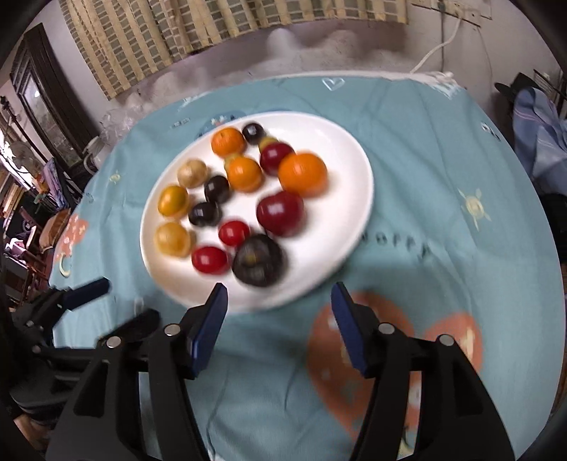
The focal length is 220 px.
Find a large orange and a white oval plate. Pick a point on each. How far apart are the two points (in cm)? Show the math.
Large orange: pixel (302, 173), depth ~ 18.3 cm
White oval plate: pixel (337, 216), depth ~ 18.9 cm
Difference across the image ~ 4.9 cm
Depth difference = 18.9 - 18.3 = 0.6 cm
Straight-line distance = sqrt(difference across the image**2 + depth difference**2) = sqrt(4.9**2 + 0.6**2) = 4.9 cm
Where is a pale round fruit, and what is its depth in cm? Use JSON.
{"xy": [174, 240], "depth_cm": 19.0}
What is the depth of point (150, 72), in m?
0.70
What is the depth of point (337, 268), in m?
0.18
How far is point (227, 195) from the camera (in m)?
0.24
